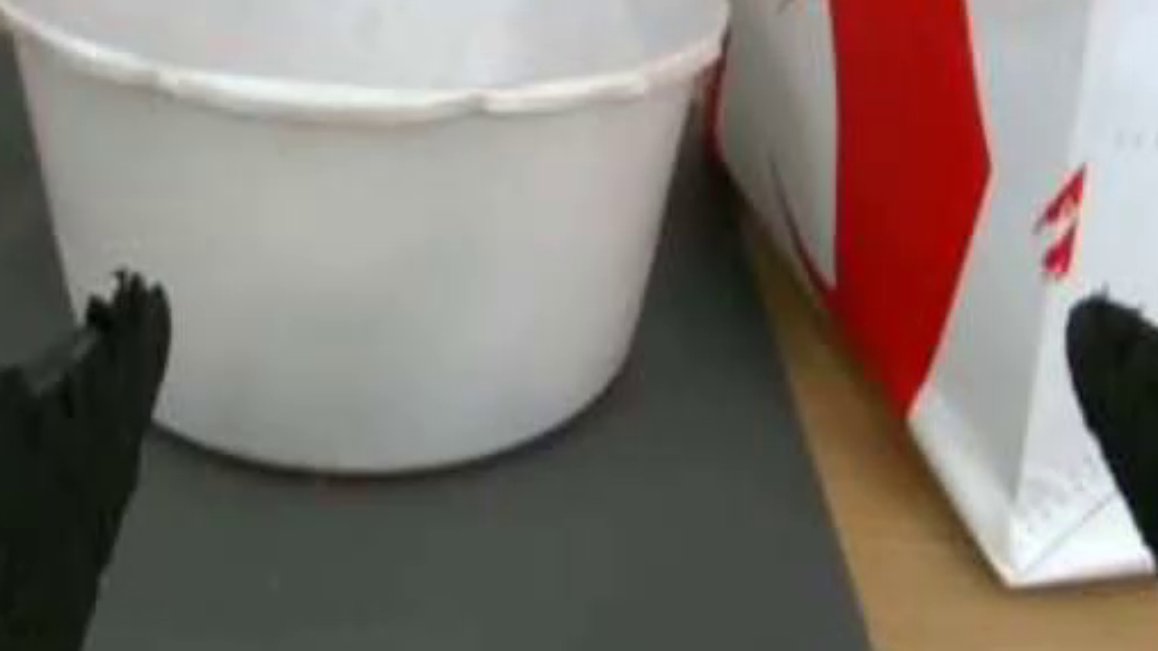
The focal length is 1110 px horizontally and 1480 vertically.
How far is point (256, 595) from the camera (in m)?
0.285
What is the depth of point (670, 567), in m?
0.309
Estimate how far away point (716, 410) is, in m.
0.375
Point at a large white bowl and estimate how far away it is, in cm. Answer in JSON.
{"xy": [371, 117], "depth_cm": 26.4}
